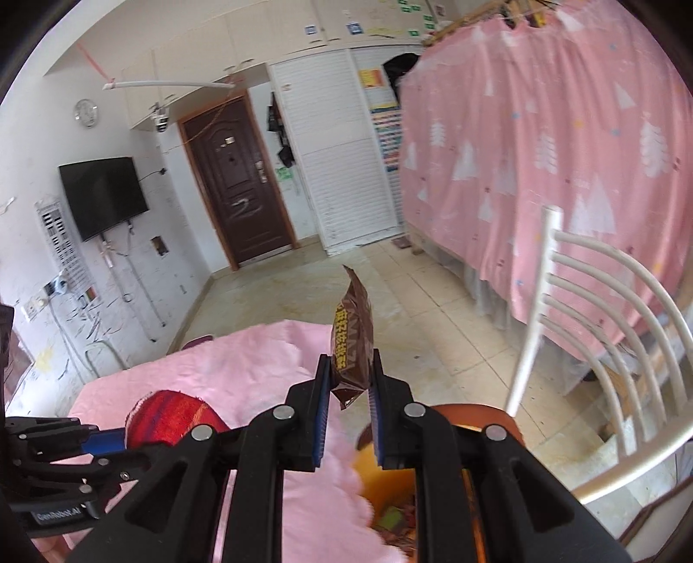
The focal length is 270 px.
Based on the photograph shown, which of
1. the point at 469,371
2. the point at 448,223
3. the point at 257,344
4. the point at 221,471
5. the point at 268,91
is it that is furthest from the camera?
the point at 268,91

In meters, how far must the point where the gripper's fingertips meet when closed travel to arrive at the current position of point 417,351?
1.233

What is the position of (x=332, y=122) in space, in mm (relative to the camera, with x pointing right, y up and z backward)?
(-137, 1569, -2042)

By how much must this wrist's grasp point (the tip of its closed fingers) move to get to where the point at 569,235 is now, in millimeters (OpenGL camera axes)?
(301, 118, -132)

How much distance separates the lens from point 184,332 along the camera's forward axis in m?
2.067

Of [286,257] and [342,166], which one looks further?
[286,257]

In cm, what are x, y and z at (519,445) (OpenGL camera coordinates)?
(4.9, -4.3, -5.6)

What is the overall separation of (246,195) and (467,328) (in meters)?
2.683

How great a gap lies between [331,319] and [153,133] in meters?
2.857

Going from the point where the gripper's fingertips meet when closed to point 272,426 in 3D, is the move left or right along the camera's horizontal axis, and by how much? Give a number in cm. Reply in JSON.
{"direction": "left", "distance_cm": 2.4}

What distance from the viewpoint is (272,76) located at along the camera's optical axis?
1.713 metres

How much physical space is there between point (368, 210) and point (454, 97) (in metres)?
1.541

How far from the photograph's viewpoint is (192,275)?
8.316 feet

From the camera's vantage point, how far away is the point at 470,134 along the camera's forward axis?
105.9cm

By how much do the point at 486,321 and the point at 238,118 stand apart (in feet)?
10.107

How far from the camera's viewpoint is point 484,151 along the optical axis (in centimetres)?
101.1

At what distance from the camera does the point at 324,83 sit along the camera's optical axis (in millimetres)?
1845

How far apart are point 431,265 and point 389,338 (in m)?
0.821

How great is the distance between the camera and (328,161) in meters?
2.222

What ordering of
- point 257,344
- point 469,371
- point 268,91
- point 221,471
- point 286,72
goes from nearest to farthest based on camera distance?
point 221,471
point 257,344
point 469,371
point 286,72
point 268,91

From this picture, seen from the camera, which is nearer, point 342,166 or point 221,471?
point 221,471

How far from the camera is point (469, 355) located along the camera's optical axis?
3.792ft

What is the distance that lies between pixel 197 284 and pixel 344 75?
262.3cm

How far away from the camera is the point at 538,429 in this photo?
2.360 ft

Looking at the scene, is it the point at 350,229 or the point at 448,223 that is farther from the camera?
the point at 350,229

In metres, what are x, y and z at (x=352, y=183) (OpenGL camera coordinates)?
(0.046, 1.056, -2.366)

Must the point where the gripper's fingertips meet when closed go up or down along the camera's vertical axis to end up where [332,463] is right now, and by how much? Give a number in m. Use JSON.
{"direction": "down", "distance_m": 0.120}
